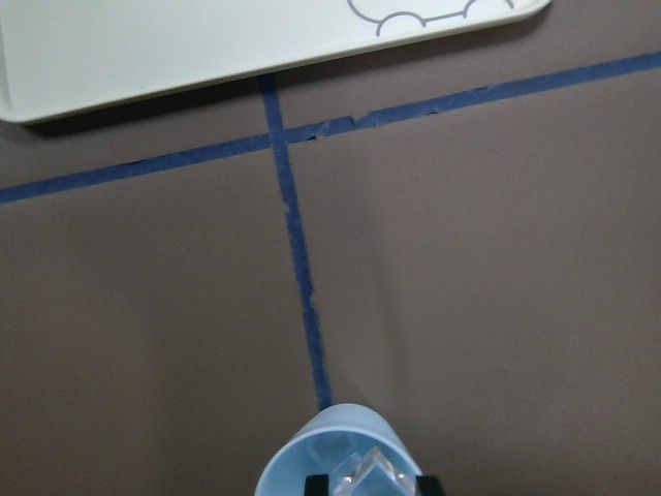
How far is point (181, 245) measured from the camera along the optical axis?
301 millimetres

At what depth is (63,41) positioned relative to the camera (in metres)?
0.316

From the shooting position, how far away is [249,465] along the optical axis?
0.288 metres

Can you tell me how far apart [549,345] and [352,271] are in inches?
4.85

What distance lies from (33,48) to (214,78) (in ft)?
0.429

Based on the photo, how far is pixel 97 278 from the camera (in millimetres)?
304

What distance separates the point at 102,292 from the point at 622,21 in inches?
14.28

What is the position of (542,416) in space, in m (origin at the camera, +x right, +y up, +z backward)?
(0.122, -0.099, -0.277)

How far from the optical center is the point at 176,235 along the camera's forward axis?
0.989 ft

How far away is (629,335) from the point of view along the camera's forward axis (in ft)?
0.906

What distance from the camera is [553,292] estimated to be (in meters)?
0.281

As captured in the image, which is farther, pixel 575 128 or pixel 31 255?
pixel 31 255

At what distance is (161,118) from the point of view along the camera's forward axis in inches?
12.10

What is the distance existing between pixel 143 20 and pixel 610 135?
30.3 centimetres

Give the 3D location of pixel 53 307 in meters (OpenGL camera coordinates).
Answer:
(-0.178, -0.039, -0.304)

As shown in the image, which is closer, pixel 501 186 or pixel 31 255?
pixel 501 186
